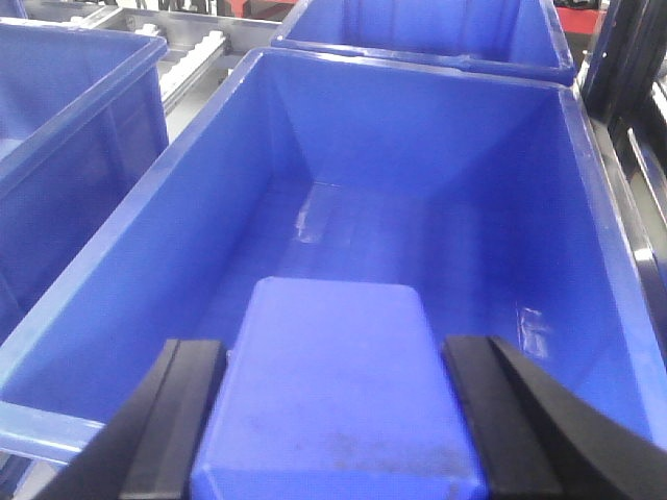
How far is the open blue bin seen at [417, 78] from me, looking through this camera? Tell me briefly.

Somewhere near 0.570 m.

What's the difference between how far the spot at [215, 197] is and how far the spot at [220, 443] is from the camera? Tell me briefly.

0.428 m, approximately.

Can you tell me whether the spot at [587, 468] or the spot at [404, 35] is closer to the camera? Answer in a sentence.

It's the spot at [587, 468].

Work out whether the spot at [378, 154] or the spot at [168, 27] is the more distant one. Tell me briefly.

Looks like the spot at [168, 27].

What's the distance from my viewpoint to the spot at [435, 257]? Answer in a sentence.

It's about 0.582 m away.

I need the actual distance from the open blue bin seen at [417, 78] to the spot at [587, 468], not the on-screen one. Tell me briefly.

0.546 m

